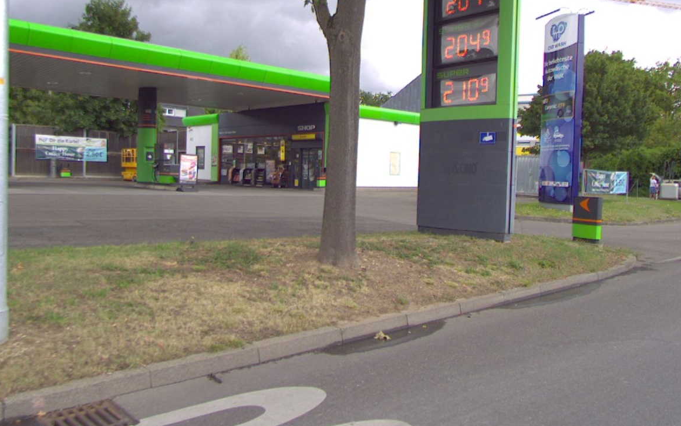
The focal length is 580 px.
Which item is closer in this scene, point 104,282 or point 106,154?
point 104,282

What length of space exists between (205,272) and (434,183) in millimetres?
6290

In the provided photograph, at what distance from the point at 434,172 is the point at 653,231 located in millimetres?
10084

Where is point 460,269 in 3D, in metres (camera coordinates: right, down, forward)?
(1.68, 0.76, 8.38)

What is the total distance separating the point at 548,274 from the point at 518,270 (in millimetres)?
487

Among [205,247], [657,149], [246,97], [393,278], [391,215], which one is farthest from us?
[657,149]

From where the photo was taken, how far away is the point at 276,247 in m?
8.56

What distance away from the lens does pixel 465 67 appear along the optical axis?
11793 millimetres

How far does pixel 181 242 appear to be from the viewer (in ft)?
29.0

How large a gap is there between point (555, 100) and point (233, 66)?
43.0ft

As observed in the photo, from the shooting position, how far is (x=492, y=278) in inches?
326

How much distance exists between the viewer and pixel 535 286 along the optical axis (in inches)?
330

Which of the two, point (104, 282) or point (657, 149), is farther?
point (657, 149)

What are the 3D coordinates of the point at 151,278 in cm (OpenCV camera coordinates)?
(-211, 70, 639)

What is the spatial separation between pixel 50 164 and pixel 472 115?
115 ft

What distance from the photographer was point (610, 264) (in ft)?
34.7

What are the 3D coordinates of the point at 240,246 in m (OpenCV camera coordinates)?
(-1.49, 0.48, 8.62)

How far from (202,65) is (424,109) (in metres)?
13.6

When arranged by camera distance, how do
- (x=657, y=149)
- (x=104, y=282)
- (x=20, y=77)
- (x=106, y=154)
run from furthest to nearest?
(x=657, y=149) → (x=106, y=154) → (x=20, y=77) → (x=104, y=282)

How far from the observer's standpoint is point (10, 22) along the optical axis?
4266 mm

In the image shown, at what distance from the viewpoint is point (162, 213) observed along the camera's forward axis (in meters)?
13.5

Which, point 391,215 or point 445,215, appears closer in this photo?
point 445,215

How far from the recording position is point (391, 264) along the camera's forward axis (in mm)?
7960
